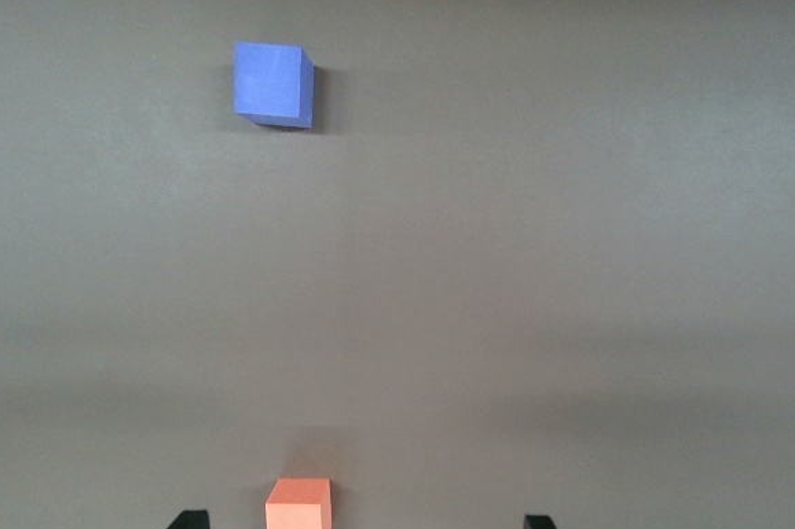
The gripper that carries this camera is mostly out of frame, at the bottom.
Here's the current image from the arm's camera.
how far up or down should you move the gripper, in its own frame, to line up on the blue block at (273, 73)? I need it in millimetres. up: 253
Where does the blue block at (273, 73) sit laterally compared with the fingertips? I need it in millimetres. left: 106
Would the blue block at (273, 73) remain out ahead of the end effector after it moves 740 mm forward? no
